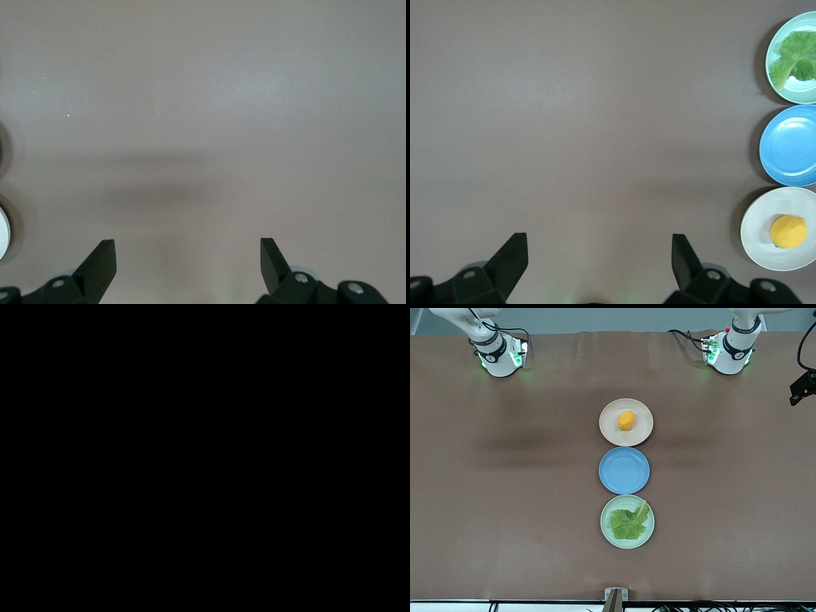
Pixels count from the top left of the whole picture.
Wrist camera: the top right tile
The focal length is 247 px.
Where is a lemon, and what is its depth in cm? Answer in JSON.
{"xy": [789, 231], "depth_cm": 58.7}
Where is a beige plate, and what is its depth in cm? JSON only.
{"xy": [758, 236], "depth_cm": 63.6}
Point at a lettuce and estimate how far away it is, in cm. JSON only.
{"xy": [796, 56], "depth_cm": 55.1}
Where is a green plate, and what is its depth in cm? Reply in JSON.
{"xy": [790, 96], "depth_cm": 57.1}
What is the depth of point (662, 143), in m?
0.611
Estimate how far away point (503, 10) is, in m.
0.570
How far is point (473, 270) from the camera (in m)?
0.105
